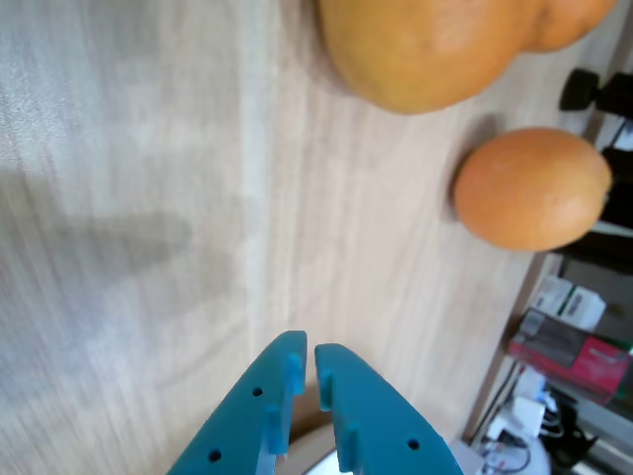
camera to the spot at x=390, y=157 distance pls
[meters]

It's 0.188 m away.

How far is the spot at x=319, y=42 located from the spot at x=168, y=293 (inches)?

I'd say 4.7 in.

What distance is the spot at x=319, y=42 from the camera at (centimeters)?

Depth: 13.8 cm.

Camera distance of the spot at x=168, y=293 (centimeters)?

14.3 cm from the camera.

